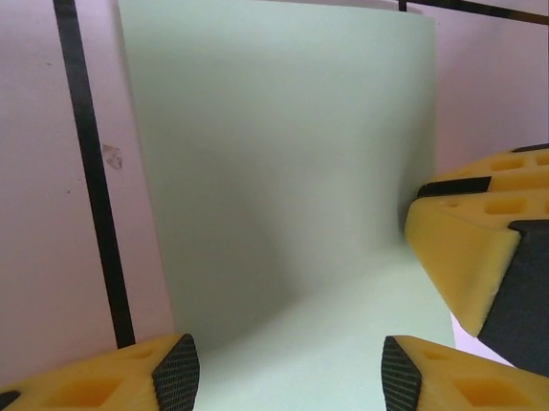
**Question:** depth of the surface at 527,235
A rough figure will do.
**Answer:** 84 millimeters

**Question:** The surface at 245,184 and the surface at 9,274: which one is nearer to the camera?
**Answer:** the surface at 9,274

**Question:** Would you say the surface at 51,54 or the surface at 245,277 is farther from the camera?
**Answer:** the surface at 245,277

